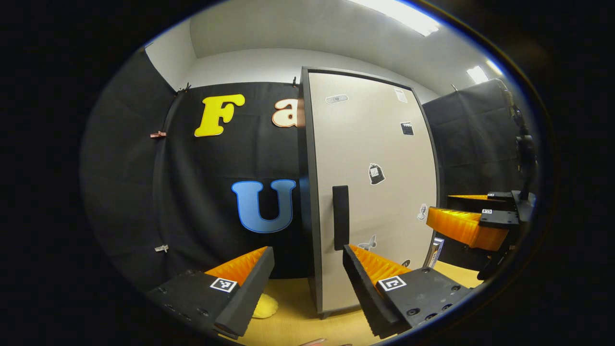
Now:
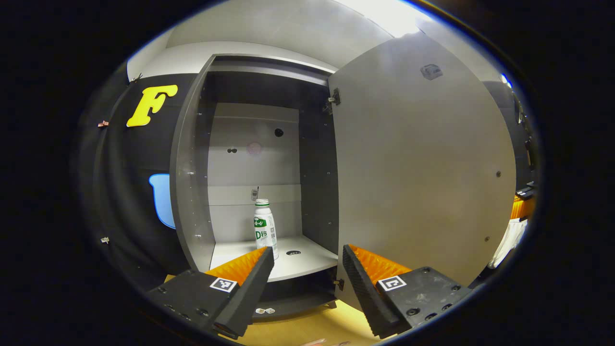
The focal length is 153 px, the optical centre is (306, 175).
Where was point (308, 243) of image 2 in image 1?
hidden
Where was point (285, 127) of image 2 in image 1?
hidden
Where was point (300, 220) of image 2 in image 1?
hidden
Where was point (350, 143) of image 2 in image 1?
[436, 151]
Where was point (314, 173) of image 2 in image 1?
hidden
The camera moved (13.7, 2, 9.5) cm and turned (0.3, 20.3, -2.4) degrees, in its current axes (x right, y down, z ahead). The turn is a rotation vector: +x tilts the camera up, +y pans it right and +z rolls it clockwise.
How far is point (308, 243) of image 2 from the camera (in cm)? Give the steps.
In image 1: hidden, so can't triangulate
Depth ≈ 50.7 cm
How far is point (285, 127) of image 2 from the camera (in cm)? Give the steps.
In image 1: hidden, so can't triangulate
Depth ≈ 61.5 cm
